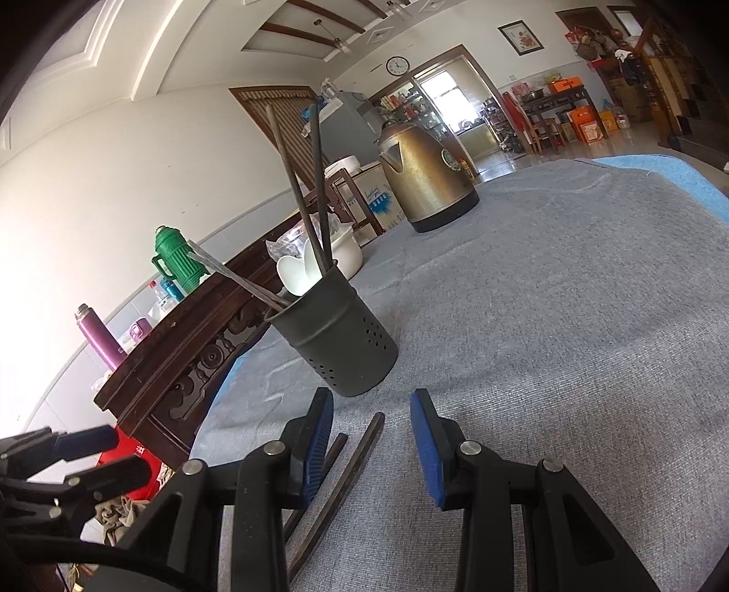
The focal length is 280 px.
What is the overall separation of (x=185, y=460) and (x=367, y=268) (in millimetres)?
574

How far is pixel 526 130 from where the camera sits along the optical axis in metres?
2.846

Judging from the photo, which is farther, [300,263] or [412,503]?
[300,263]

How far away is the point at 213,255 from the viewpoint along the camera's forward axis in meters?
1.603

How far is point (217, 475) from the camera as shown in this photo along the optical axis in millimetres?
64

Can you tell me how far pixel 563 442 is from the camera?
10.3 cm

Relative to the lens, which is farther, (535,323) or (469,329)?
(469,329)

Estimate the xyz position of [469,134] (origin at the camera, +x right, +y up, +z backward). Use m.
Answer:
(1.657, 3.054, -3.634)

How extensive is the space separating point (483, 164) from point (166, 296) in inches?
176.64

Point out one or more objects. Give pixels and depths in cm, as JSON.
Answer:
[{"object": "dark utensil holder", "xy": [341, 337], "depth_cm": 21.8}, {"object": "grey tablecloth", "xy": [569, 341], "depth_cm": 14.3}]

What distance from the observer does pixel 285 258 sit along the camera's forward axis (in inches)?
10.13

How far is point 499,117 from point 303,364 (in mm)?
4811

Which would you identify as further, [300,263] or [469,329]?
[300,263]

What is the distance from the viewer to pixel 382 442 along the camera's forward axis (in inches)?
7.08

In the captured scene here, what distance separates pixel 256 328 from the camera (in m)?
0.681

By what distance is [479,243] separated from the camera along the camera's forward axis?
1.104 ft

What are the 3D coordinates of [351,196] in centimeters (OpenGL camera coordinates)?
(-10.6, 78.0, -164.4)

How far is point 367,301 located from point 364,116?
294.5cm
